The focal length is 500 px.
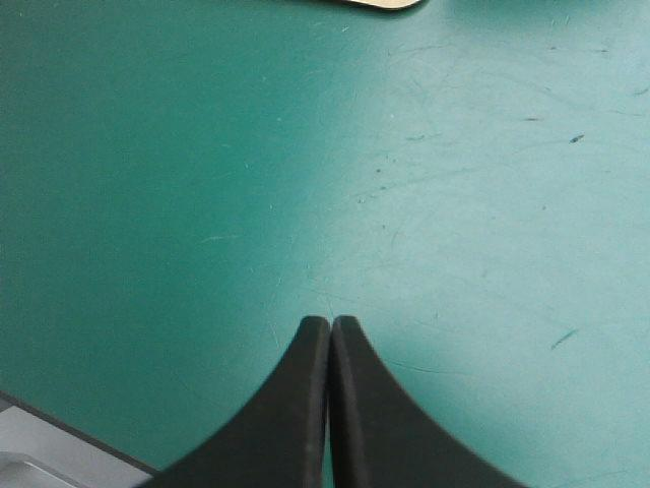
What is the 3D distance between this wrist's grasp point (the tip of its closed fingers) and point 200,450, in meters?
0.058

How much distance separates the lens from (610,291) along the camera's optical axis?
18.6 cm

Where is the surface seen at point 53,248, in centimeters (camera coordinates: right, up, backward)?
(-12.1, -1.3, -22.6)

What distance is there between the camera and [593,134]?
201 mm

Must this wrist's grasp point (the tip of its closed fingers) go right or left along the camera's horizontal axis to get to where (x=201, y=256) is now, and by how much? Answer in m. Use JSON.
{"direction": "left", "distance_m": 0.053}

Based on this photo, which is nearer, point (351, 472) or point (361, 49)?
point (351, 472)

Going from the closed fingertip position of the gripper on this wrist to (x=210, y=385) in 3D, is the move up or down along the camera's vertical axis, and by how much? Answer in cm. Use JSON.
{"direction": "down", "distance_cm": 3.4}

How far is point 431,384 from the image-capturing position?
0.617 ft

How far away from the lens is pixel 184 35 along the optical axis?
0.244m

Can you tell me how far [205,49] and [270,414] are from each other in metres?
0.203

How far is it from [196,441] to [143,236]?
0.088 m

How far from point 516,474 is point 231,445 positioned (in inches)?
5.77

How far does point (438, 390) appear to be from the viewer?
7.36 inches

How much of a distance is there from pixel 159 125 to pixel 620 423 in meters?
0.220

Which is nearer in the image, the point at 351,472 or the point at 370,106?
the point at 351,472

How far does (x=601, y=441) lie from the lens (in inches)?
6.89

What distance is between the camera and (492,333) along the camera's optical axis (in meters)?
0.189

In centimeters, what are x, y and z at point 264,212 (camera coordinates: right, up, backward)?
(-2.5, 0.3, -21.5)

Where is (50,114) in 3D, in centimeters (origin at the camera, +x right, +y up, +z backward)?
(-13.2, 5.1, -24.5)

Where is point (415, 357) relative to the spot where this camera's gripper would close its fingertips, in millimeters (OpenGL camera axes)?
(34, -20, -69)

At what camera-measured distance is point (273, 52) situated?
0.234m

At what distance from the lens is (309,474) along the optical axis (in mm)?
61

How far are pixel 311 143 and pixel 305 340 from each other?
5.11 inches

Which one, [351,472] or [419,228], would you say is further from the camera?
[419,228]

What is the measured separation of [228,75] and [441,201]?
0.375ft
